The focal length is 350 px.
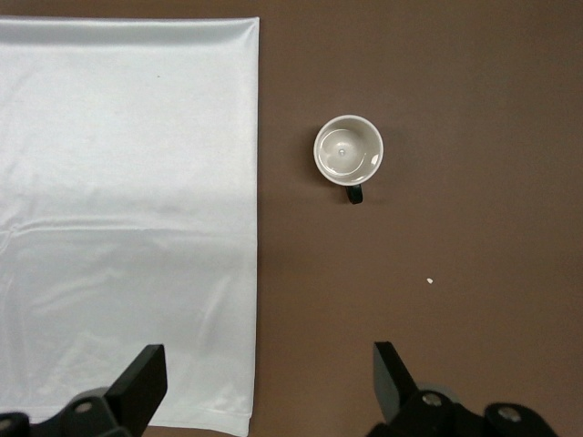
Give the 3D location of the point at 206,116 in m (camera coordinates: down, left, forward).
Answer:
(-0.165, 0.139, 0.558)

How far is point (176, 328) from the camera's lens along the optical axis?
615 millimetres

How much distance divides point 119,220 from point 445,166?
54.2 cm

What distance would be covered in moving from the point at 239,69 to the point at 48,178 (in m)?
0.36

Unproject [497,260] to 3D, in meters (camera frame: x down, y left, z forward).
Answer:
(0.068, -0.339, 0.581)

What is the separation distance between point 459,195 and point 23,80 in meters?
0.72

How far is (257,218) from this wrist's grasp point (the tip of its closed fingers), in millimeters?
427

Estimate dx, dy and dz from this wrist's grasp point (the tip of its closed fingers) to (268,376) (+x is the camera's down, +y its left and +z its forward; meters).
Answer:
(0.221, 0.035, 0.465)

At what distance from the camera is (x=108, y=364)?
2.065 ft

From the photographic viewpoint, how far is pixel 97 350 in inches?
24.66

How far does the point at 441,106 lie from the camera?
0.55 metres

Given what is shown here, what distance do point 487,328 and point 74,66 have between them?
805 millimetres

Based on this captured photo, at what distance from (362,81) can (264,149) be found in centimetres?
18.5

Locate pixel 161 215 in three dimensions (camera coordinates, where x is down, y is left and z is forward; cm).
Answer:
(-0.8, 22.0, 58.5)

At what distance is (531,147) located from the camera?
0.55 metres

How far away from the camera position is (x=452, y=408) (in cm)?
10.1

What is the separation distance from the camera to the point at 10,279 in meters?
0.61

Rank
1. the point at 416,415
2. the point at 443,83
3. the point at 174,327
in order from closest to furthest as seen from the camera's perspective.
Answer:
the point at 416,415, the point at 443,83, the point at 174,327

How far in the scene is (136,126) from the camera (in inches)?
22.17

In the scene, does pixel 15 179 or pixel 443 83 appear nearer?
pixel 443 83

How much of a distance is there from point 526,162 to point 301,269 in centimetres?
40.0

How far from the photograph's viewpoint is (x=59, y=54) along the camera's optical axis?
0.55 m

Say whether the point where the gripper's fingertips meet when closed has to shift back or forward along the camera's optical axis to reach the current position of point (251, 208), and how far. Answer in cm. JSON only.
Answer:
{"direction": "forward", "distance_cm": 41.5}

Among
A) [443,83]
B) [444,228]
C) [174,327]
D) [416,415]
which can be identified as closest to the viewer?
[416,415]

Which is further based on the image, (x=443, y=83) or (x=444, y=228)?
(x=444, y=228)

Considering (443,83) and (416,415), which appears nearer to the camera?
(416,415)

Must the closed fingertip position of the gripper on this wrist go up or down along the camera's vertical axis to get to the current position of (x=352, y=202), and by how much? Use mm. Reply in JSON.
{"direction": "up", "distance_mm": 87}
